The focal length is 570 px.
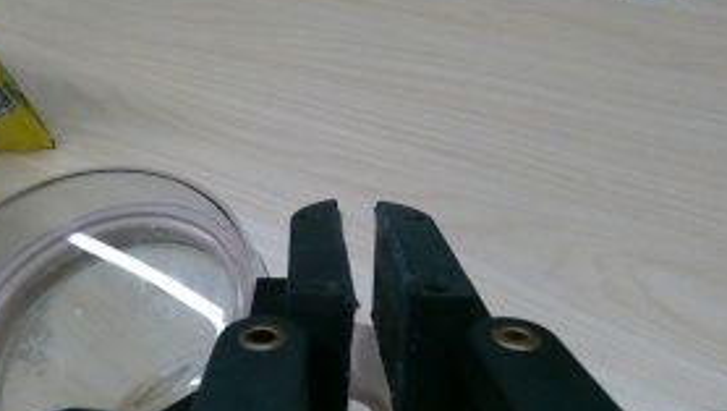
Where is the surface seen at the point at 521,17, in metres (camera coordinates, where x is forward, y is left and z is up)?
(0.390, -0.104, 0.125)

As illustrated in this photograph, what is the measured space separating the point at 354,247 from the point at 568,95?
16.0cm

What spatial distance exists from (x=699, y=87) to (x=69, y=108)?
0.37 m

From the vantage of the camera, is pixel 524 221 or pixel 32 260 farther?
pixel 524 221

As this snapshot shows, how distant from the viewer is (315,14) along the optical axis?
15.93 inches

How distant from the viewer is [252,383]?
0.199 feet

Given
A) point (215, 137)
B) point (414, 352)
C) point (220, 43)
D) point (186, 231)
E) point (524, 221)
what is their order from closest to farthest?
1. point (414, 352)
2. point (186, 231)
3. point (524, 221)
4. point (215, 137)
5. point (220, 43)

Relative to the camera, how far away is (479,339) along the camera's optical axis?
7.2cm

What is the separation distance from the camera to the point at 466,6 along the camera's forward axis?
402 millimetres

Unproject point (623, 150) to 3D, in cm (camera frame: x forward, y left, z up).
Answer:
(30.0, -13.0, 2.8)

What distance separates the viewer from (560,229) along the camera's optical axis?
267 millimetres

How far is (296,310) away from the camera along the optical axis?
0.08 metres

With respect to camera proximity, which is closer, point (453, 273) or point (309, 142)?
point (453, 273)

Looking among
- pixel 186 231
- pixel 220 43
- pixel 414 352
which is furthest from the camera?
pixel 220 43

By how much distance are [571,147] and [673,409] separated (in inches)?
5.42

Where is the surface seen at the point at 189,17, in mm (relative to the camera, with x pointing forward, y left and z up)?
(410, 129, 139)

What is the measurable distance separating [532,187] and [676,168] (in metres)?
0.07

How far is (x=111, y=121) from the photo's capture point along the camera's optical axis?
332mm

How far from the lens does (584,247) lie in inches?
10.21

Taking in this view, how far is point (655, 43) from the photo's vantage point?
364mm

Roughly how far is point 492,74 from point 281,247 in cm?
17.2

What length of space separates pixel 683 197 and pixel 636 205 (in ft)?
0.07

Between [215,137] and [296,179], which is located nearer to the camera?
[296,179]
